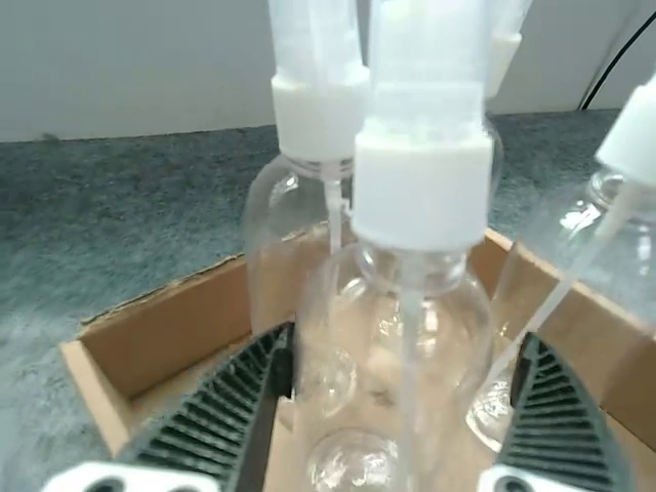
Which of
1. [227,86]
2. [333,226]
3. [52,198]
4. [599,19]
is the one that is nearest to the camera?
[333,226]

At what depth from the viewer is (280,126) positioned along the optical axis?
0.103m

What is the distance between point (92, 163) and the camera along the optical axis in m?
0.287

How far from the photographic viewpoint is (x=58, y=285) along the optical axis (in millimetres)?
210

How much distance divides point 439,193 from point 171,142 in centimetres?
28.2

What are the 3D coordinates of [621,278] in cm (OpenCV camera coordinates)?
(6.8, 0.8, 11.2)

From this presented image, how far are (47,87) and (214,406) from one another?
0.285 m

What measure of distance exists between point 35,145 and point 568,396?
1.090 feet

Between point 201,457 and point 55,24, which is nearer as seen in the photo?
point 201,457

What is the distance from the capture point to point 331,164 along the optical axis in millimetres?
104

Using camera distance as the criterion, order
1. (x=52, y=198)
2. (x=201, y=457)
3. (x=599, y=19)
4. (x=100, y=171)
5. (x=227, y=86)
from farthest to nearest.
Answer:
(x=599, y=19)
(x=227, y=86)
(x=100, y=171)
(x=52, y=198)
(x=201, y=457)

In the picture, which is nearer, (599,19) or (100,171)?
(100,171)

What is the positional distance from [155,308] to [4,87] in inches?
8.83

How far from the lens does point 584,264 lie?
11.2cm

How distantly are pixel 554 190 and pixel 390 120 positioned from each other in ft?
0.878

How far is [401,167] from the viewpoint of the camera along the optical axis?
70 mm

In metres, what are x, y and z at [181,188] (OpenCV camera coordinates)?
(-0.094, -0.035, 0.275)

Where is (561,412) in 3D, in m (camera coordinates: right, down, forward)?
(0.043, 0.032, 0.091)

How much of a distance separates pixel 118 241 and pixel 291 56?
17.9 centimetres

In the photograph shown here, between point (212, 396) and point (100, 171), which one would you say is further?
point (100, 171)

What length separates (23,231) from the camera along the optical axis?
0.774 feet

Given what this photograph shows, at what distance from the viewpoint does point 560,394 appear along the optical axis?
0.095 m

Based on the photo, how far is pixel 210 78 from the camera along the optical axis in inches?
12.25
